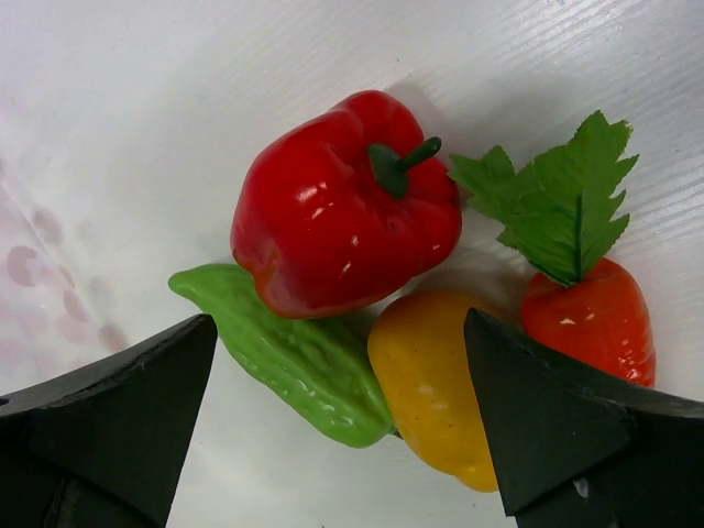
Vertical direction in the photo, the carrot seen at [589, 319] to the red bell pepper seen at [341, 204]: up.
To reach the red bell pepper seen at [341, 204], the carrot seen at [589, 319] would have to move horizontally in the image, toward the left.
